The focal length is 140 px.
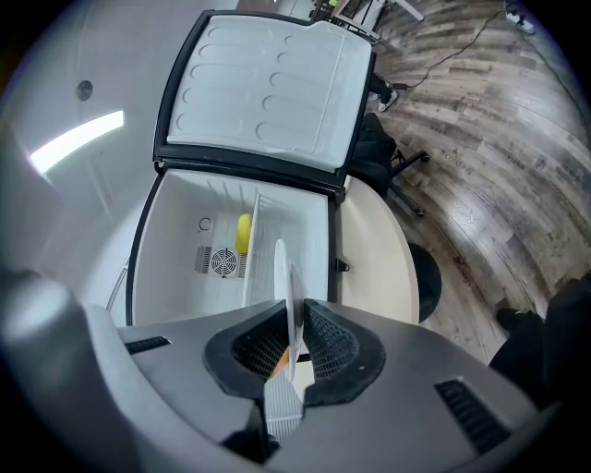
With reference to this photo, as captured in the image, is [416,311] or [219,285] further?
[219,285]

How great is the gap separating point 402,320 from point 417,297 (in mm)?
40

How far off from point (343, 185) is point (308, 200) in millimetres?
96

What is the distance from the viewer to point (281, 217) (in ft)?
1.563

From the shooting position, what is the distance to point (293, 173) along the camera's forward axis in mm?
285

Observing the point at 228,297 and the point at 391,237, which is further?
the point at 228,297

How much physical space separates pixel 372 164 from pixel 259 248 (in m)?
0.582

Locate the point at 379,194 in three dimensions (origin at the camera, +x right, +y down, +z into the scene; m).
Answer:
(0.413, -0.201, 0.628)

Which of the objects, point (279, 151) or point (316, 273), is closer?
point (279, 151)

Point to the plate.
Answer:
(286,286)

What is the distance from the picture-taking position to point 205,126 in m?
0.208

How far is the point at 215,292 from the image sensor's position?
15.56 inches

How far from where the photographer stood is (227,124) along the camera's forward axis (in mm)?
218

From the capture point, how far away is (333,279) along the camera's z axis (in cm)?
30.8

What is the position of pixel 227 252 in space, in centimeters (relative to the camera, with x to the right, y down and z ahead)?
(-22.8, 6.0, 42.9)

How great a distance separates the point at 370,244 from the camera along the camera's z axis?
0.253 metres

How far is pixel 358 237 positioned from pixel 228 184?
326 mm

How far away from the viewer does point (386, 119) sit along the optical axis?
3.157ft
